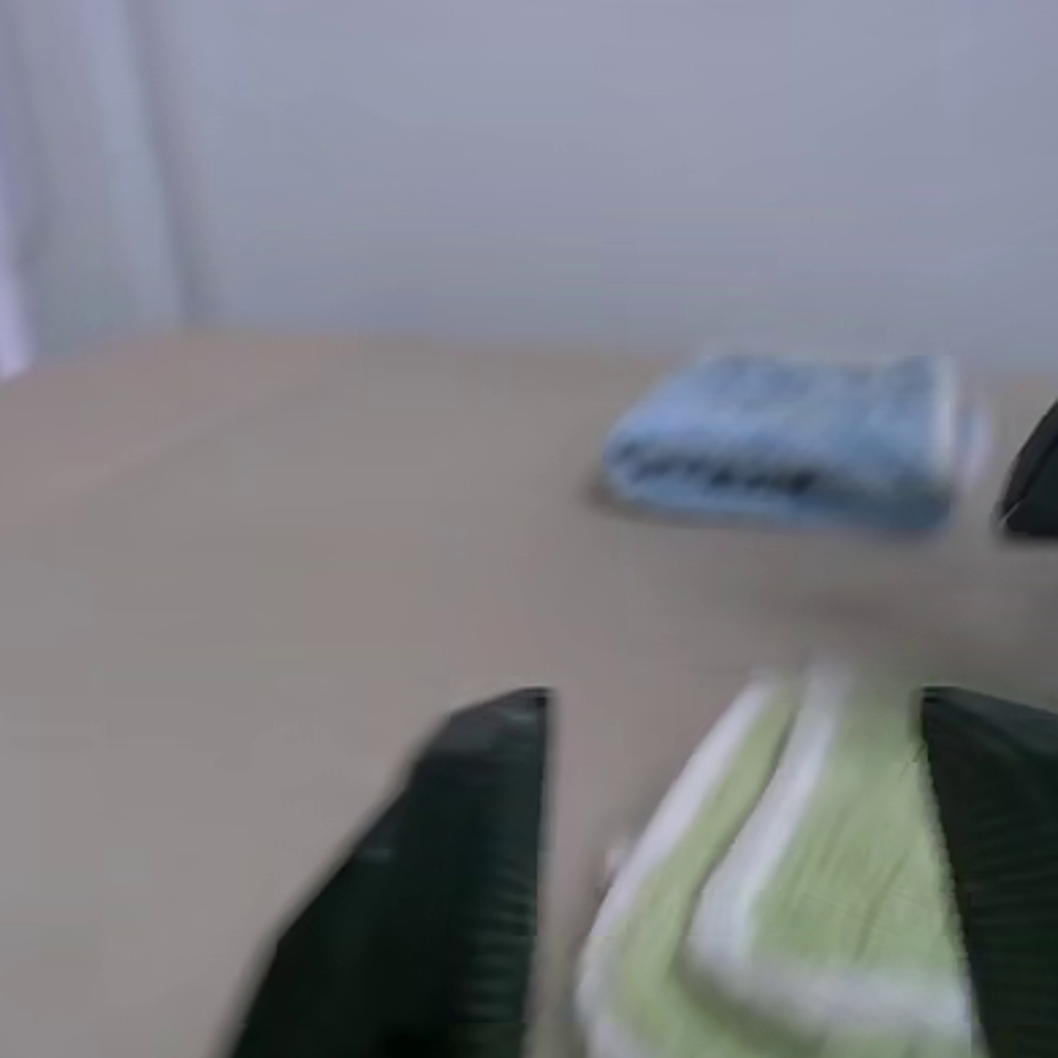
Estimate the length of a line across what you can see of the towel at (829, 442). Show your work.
Actual size ≈ 15.8 cm
Opposite edges: (609, 440), (983, 445)
Size in pixels = √((983 − 609)² + (445 − 440)²) = 374 px
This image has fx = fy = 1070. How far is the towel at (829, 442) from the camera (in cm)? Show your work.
Depth = focal length × actual size ÷ size in pixels = 1070 × 15.8 ÷ 374 = 45.2 cm
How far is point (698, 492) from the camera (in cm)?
44.2
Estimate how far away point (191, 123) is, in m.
0.770
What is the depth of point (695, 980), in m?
0.214
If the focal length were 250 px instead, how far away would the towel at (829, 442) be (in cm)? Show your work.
Depth = focal length × actual size ÷ size in pixels = 250 × 15.8 ÷ 374 = 10.6 cm
